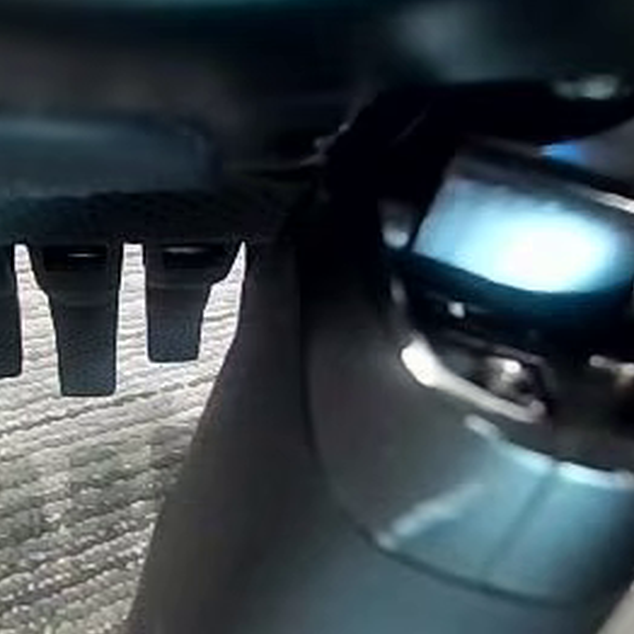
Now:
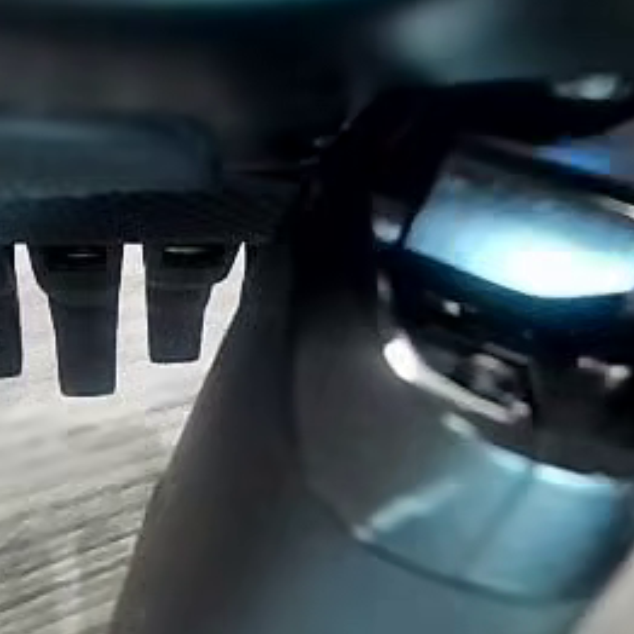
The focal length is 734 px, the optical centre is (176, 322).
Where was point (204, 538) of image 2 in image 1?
on the gripper
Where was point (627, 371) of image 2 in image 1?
on the gripper
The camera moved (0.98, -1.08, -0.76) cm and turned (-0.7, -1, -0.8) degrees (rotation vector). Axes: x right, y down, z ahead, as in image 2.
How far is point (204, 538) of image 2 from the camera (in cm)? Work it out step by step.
Match in image 1: it moves with the camera, so can't triangulate
Depth by eye ~ 7.0 cm
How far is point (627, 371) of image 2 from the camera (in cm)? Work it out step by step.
Match in image 1: it moves with the camera, so can't triangulate
Depth by eye ~ 5.6 cm
